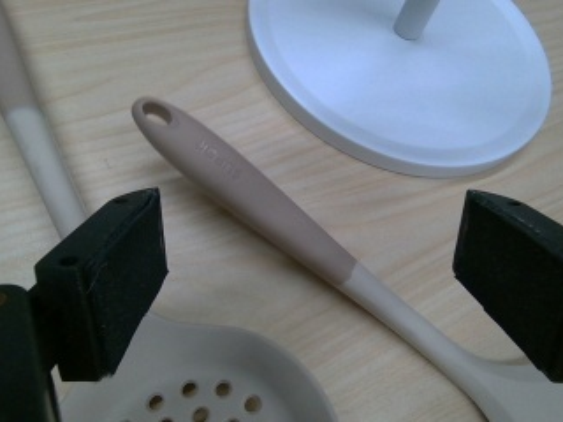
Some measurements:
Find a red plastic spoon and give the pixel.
There isn't a red plastic spoon in this view.
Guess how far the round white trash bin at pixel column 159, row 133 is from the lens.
I don't see a round white trash bin.
